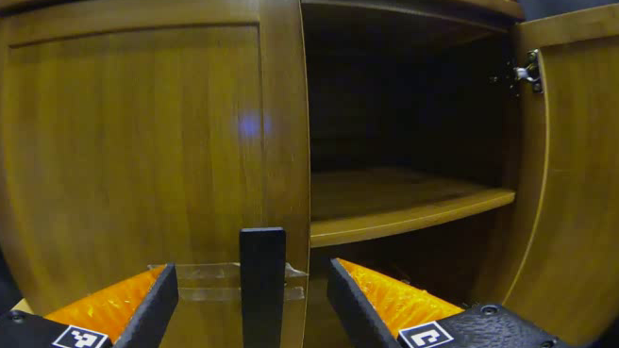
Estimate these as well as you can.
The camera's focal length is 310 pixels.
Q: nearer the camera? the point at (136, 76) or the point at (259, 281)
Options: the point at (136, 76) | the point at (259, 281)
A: the point at (136, 76)
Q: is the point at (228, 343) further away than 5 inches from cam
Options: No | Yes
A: Yes
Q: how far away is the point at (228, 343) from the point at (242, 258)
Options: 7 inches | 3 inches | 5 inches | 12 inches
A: 5 inches
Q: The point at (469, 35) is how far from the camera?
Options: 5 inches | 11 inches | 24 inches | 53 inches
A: 11 inches
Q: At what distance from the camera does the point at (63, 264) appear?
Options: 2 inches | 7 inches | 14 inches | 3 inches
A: 7 inches
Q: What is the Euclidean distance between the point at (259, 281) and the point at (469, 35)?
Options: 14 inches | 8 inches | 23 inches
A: 14 inches
